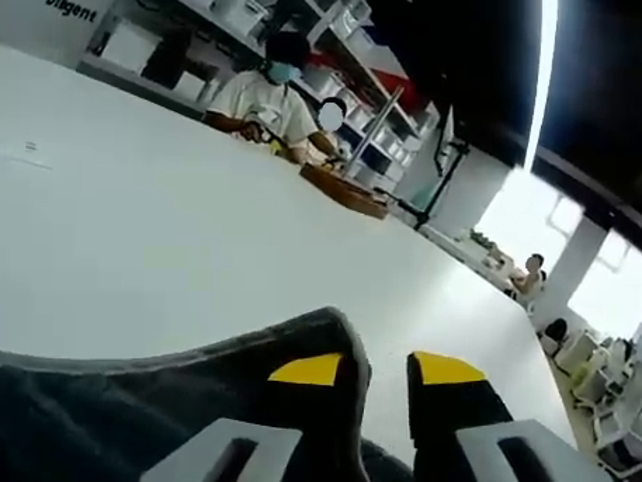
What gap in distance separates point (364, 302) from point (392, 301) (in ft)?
0.245

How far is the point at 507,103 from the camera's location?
303.1cm

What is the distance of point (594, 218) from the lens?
3554 millimetres

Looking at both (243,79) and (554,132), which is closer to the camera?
(243,79)

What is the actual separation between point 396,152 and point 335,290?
12.824 ft

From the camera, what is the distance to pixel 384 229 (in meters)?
1.005

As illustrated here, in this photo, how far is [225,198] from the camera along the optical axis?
418 millimetres

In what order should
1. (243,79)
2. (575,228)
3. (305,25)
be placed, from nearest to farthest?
(243,79), (305,25), (575,228)

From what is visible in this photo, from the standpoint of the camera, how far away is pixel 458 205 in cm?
470.7

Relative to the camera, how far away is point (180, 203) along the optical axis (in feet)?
1.040

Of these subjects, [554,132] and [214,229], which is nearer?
[214,229]

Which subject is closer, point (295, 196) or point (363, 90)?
point (295, 196)

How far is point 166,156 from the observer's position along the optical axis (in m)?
0.419

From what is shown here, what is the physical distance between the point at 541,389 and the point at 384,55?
13.160 ft

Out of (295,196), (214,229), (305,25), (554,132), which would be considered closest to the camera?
(214,229)

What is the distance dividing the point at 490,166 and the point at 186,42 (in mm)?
4869

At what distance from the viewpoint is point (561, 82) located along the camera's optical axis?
1.991 m

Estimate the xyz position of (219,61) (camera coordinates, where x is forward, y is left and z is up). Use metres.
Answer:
(2.148, 0.954, 1.520)

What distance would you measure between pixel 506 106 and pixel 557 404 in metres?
4.050

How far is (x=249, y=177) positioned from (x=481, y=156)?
5.088 meters

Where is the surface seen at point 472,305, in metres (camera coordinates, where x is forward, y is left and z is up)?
(0.671, -0.378, -0.170)

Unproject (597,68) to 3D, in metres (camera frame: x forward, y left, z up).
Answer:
(1.412, -2.388, 1.553)

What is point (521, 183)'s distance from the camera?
4.217 meters
